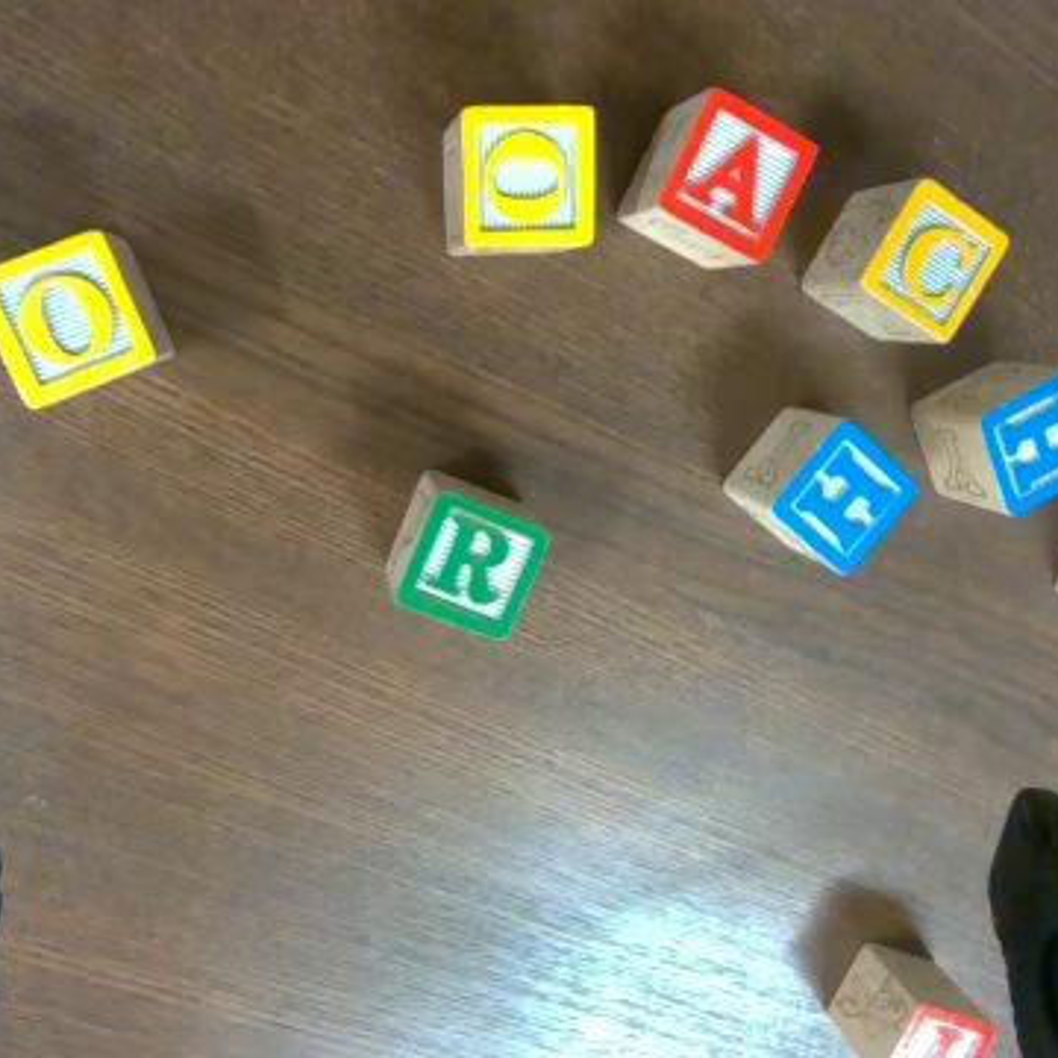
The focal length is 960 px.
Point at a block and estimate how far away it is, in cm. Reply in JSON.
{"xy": [69, 310], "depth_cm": 20.4}
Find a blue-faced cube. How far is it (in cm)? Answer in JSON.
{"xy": [1009, 436], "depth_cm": 24.4}
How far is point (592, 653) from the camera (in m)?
0.274
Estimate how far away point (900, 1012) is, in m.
0.286
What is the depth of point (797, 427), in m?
0.252
